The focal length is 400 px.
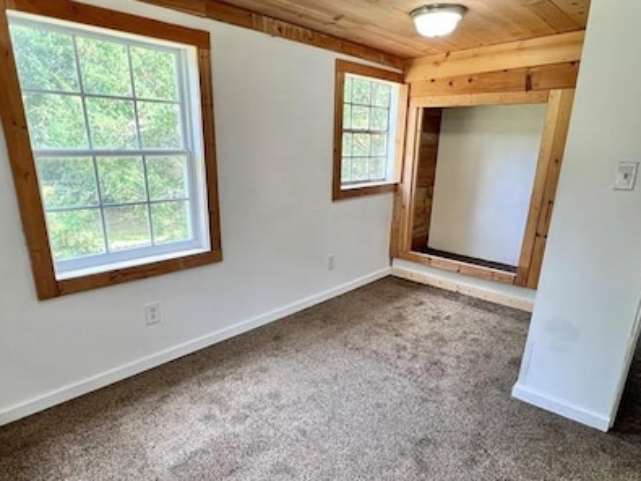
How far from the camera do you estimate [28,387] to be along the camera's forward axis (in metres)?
2.08

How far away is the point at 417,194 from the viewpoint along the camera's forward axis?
442cm

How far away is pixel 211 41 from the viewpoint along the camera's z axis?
2.59 metres

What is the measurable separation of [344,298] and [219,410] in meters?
1.89

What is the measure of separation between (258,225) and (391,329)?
4.35ft

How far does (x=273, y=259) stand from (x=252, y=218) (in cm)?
39

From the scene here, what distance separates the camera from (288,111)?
10.1ft

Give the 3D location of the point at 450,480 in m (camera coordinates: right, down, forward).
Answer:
(0.58, 1.07, 1.67)

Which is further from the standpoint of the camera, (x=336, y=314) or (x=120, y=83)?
(x=336, y=314)

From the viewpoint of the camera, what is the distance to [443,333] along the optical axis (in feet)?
10.2

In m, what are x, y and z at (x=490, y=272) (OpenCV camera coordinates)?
(1.59, 0.31, 3.71)

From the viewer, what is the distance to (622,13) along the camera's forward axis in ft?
5.94

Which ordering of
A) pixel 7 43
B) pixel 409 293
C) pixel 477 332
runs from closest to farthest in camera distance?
pixel 7 43 → pixel 477 332 → pixel 409 293

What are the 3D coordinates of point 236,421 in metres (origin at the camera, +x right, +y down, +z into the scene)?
(-0.44, 0.96, 2.05)

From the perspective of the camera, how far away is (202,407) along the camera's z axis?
2175mm

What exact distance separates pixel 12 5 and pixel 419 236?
3816 millimetres

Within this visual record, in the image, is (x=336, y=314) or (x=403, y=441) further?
(x=336, y=314)

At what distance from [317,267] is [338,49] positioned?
1768mm

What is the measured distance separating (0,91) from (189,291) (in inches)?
54.9

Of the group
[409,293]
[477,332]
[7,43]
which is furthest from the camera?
[409,293]

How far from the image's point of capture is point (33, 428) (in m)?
1.99

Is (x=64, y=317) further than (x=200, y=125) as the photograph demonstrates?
No

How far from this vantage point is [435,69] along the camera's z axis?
12.7 ft
